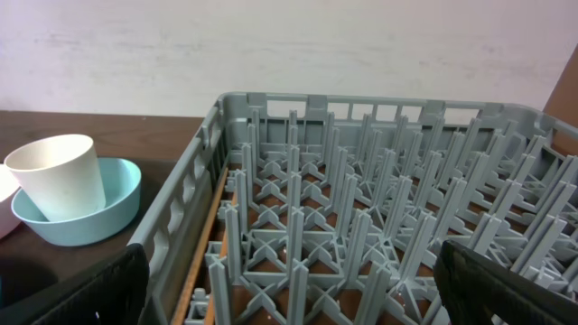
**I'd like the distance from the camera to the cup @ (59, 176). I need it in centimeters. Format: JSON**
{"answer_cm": 27.5}

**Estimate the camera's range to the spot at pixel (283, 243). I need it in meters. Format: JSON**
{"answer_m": 0.293}

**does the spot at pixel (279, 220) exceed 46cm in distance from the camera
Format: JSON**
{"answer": false}

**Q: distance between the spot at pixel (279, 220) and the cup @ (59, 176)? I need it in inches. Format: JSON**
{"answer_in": 8.6}

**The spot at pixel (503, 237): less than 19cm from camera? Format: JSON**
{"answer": false}

